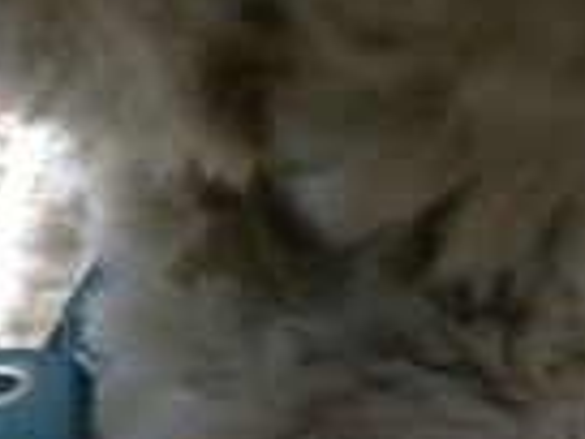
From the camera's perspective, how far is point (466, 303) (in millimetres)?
66

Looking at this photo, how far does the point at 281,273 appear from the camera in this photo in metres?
0.07

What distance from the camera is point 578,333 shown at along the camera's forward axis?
0.07m

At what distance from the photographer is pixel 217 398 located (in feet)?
0.22

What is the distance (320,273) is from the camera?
0.224 ft

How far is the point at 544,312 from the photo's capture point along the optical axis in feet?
0.21

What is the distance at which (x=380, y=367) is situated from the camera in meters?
0.07

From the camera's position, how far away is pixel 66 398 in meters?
0.07

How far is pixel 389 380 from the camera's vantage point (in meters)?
0.07
